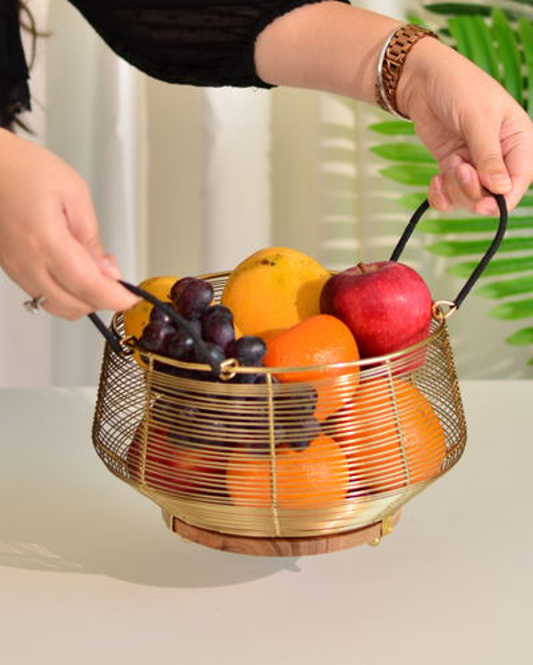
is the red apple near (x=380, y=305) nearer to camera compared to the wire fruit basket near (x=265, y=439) no
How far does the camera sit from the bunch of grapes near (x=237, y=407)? 626 millimetres
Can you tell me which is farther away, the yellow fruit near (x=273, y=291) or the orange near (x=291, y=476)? the yellow fruit
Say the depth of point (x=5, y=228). 604 millimetres
